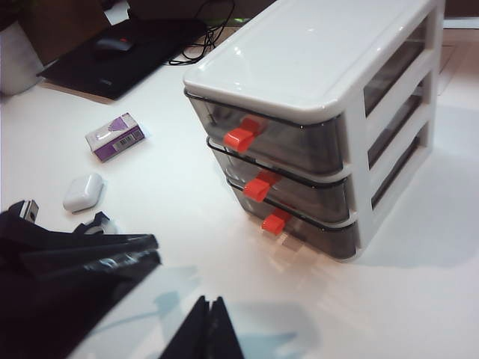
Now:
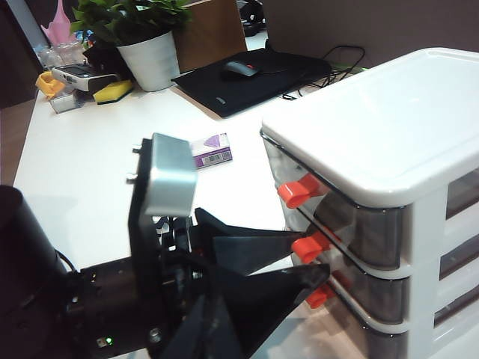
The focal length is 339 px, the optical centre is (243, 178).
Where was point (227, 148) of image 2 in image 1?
[136, 127]
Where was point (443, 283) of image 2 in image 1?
[372, 172]
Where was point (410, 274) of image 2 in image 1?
[351, 171]
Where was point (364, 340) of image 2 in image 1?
[325, 242]
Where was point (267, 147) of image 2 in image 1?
[195, 105]
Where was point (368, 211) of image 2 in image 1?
[310, 128]
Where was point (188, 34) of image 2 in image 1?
[39, 20]
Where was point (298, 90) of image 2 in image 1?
[182, 54]
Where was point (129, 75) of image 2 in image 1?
out of view
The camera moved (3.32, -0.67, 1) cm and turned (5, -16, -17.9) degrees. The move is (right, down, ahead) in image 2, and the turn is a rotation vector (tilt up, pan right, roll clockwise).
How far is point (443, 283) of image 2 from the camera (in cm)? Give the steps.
Same point in image 1: (372, 172)
Lens distortion: small
Without the rotation = (372, 172) rotated by (-5, 16, 17.9) degrees = (486, 266)
Shift in x = 486 − 443 = 43 px
Pixels from centre = 486 − 243 = 243 px
Depth = (focal length × move right − pixels from centre × move ahead) ÷ shift = (339 × 3.32 − 243 × 1) ÷ 43 = (1125.48 − 243) ÷ 43 = 882.48 ÷ 43 = 20.5 cm
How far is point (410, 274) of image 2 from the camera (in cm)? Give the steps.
Same point in image 1: (351, 171)
Lens distortion: small
Without the rotation = (351, 171) rotated by (-5, 16, 17.9) degrees = (460, 256)
Shift in x = 460 − 410 = 50 px
Pixels from centre = 460 − 243 = 217 px
Depth = (focal length × move right − pixels from centre × move ahead) ÷ shift = (339 × 3.32 − 217 × 1) ÷ 50 = (1125.48 − 217) ÷ 50 = 908.48 ÷ 50 = 18.2 cm
